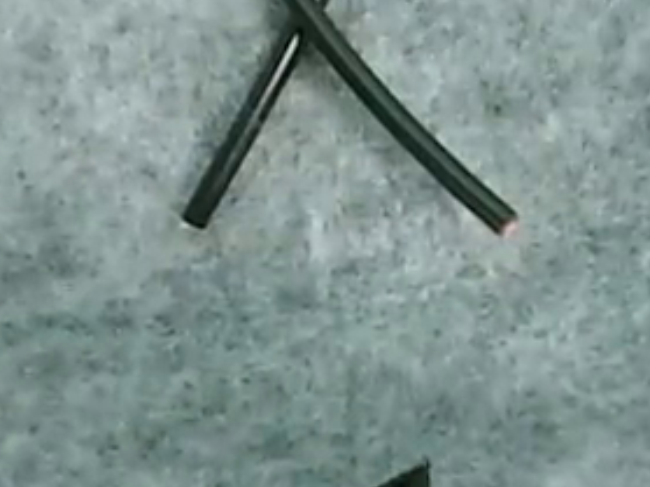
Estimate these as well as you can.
Query: How far is it from the surface at x=262, y=229 over to the surface at x=592, y=19? Tell me briefly.
Result: About 48 mm, straight-line.
Query: Estimate the camera's range to the surface at x=112, y=113. Tell me briefly.
Result: About 140 mm from the camera.
Query: I need to know: is the surface at x=548, y=429 over 80 mm from the camera?
Result: Yes.
Query: What's the range from the camera to the surface at x=592, y=19? Tell me briefly.
Result: Close to 127 mm.
Query: quick q: the surface at x=210, y=194 under 200 mm from the cam?
Result: Yes.
Query: Is the separation between the surface at x=262, y=229 and the camera under 300 mm?
Result: Yes.
